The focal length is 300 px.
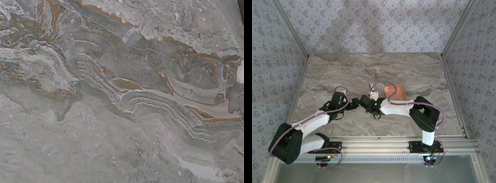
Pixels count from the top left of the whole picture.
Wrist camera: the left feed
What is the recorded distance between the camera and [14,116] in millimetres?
136

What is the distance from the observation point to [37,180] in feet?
0.436

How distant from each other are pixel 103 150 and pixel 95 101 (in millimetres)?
25

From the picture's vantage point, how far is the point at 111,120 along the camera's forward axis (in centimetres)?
15.6

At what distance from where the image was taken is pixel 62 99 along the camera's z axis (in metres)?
0.148

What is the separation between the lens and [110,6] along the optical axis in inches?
6.85

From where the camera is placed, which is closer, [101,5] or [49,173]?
[49,173]

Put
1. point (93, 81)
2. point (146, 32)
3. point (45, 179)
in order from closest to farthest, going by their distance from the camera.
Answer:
point (45, 179) < point (93, 81) < point (146, 32)

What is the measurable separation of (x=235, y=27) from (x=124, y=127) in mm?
115

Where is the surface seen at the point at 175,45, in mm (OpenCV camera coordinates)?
(33, -28, 188)

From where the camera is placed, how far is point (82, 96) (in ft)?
0.501

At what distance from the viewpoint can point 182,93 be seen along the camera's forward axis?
0.181m

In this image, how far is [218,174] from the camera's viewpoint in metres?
0.178

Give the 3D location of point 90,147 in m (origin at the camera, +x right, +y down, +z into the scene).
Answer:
(-0.015, 0.027, 0.148)

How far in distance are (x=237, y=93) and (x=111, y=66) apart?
91 mm

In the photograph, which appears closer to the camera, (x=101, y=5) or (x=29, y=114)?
(x=29, y=114)

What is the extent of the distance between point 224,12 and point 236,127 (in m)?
0.080

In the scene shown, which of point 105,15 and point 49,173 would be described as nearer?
point 49,173

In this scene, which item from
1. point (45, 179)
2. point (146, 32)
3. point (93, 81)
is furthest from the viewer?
point (146, 32)

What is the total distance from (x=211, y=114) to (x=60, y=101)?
9.4cm

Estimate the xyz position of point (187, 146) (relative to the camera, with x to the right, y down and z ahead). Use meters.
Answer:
(0.038, 0.032, 0.173)

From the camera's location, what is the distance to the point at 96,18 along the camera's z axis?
0.550 ft
